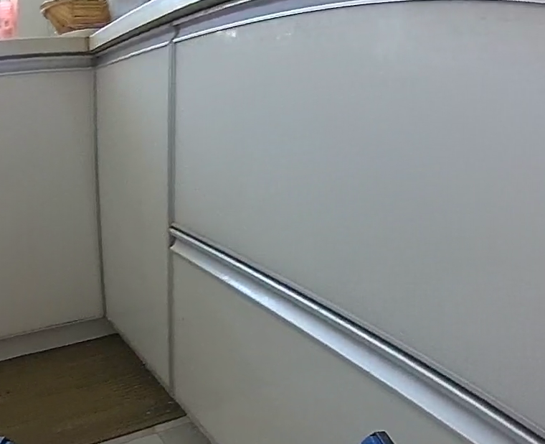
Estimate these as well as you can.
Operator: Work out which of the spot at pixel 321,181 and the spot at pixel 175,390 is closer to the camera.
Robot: spot at pixel 321,181
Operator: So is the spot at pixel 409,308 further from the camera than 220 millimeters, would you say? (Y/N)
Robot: Y
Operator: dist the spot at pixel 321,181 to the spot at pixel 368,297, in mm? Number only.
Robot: 118
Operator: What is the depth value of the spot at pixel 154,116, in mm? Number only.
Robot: 696
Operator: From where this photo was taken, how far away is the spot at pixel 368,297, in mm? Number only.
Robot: 389
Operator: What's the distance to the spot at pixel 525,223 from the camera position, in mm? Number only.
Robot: 271
